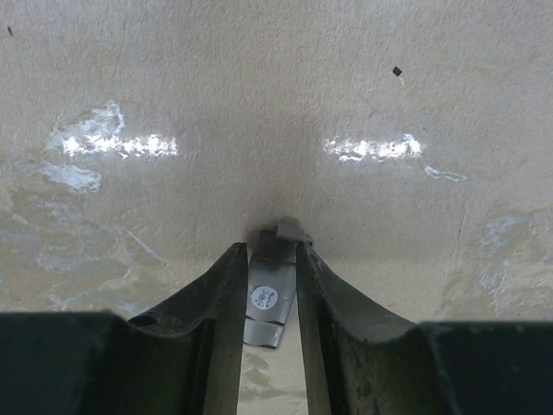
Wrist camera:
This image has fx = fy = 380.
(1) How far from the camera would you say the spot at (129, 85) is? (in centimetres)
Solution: 12.6
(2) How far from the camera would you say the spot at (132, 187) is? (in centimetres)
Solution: 14.4
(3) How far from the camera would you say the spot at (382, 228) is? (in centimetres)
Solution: 15.4
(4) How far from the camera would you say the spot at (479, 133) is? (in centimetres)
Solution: 13.6
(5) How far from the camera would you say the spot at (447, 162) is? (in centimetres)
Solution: 14.1
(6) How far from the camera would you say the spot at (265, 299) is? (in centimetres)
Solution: 16.6
